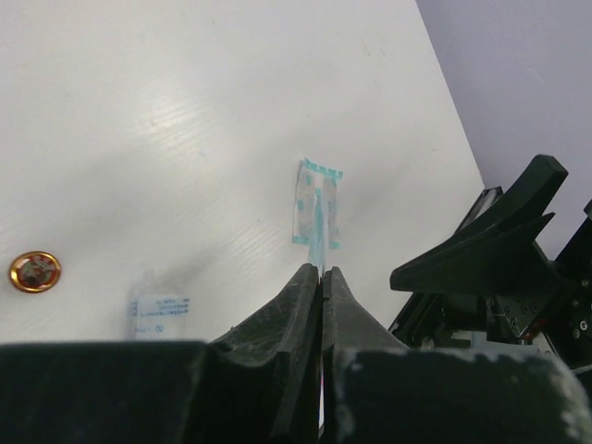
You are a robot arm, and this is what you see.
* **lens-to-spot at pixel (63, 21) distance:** 294mm
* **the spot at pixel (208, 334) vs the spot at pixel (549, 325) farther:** the spot at pixel (208, 334)
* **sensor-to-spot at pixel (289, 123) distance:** 415mm
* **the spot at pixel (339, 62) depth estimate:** 478mm
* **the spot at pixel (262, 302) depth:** 369mm
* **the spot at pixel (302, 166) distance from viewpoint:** 420mm
